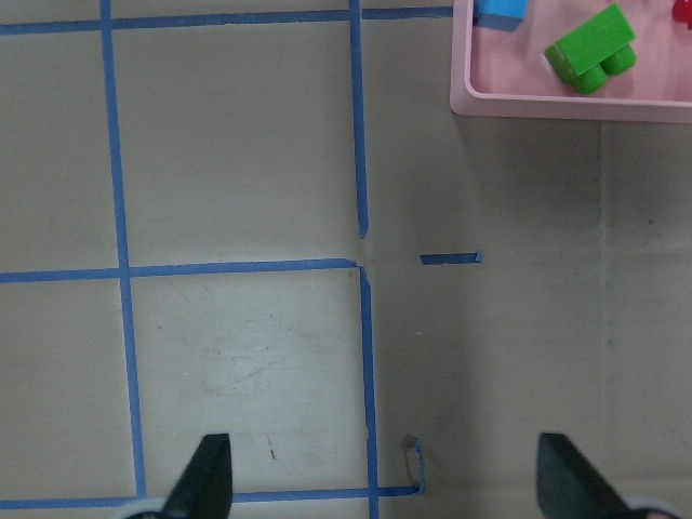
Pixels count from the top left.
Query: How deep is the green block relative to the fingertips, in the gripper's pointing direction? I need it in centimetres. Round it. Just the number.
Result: 31
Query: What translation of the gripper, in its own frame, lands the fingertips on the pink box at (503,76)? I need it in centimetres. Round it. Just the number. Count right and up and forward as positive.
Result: [14, 20, 34]
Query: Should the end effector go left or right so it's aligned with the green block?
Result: right
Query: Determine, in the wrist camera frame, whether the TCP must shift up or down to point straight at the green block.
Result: up
